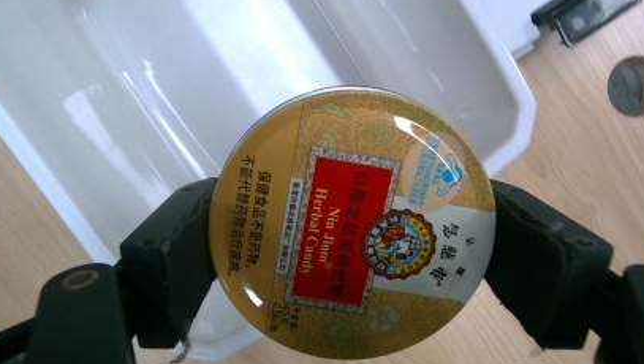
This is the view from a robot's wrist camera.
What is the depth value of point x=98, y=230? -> 128 millimetres
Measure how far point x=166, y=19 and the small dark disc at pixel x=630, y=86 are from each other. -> 362 millimetres
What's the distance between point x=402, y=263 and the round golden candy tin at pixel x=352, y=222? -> 16 millimetres
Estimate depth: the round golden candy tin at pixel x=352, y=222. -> 79 millimetres
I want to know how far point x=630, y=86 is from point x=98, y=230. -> 376 millimetres
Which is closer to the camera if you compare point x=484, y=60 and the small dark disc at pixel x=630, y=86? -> Point x=484, y=60
